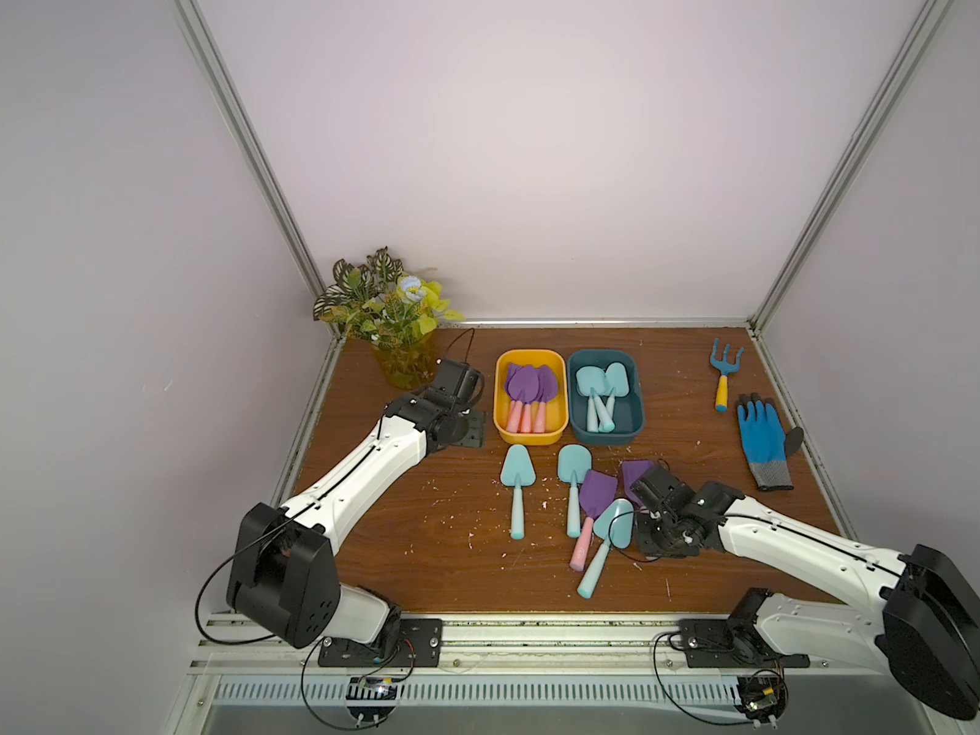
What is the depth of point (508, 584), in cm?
81.8
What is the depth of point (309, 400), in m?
1.143
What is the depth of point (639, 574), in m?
0.819
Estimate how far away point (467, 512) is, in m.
0.897
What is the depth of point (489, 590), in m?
0.804
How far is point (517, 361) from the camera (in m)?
1.078
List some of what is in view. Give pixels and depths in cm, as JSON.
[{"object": "dark teal storage box", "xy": [630, 416], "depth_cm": 102.7}, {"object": "purple shovel pink handle", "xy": [546, 380], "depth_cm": 109.0}, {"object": "teal shovel eleventh", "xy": [616, 373], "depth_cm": 108.9}, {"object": "potted green plant vase", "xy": [400, 315], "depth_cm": 99.0}, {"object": "blue yellow garden rake", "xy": [724, 367], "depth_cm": 112.7}, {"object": "blue grey garden glove", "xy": [768, 445], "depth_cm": 97.9}]
